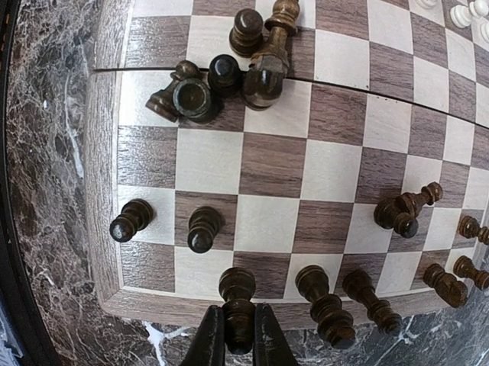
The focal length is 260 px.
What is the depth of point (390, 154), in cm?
12.4
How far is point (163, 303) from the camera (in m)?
0.137
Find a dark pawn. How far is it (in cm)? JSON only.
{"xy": [134, 217], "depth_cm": 11.1}
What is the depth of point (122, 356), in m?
0.175
